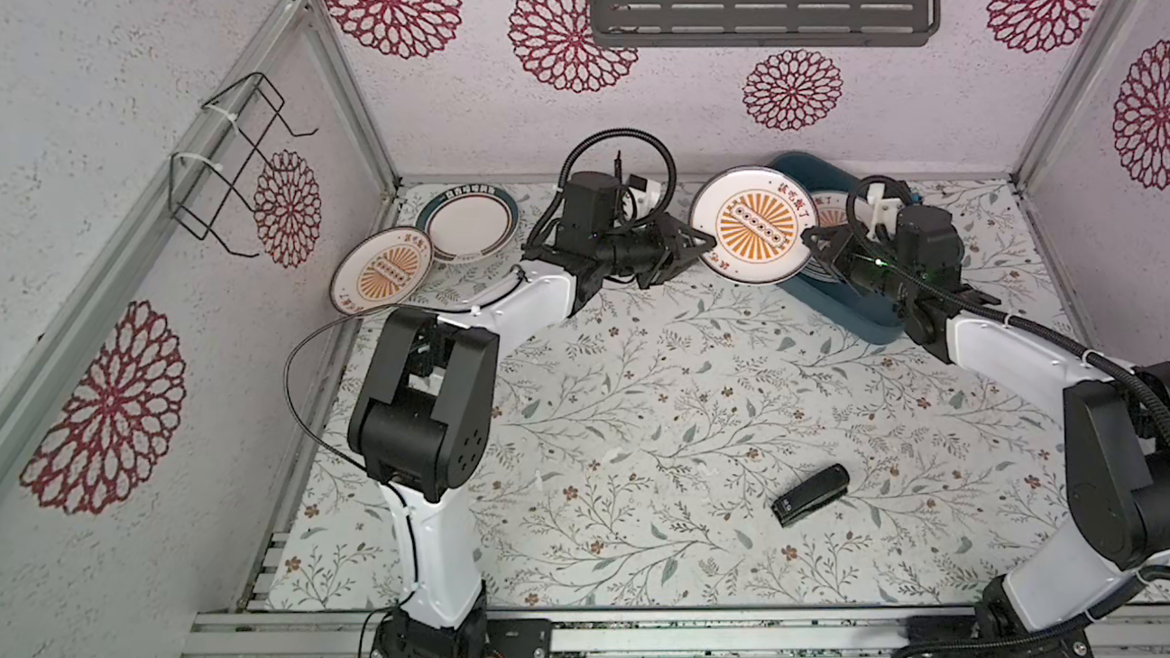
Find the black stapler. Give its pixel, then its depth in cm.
(832, 484), 84.8 cm
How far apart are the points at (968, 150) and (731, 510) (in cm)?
80.5
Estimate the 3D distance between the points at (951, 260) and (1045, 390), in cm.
19.9
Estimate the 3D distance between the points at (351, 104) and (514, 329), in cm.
72.4
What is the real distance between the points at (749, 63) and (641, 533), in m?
0.738
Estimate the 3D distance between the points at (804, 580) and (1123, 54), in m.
0.902
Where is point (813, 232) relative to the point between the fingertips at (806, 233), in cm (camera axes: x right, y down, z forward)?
0.7, -0.1, -1.4
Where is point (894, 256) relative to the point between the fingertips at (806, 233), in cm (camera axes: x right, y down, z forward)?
7.0, 2.9, -15.7
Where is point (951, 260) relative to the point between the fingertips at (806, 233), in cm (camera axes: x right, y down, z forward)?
11.9, 3.2, -19.4
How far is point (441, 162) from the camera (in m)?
1.260
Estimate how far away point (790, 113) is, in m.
1.195
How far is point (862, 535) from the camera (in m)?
0.841
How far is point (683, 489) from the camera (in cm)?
88.0
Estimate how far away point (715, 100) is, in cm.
116.8
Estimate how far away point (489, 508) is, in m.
0.865
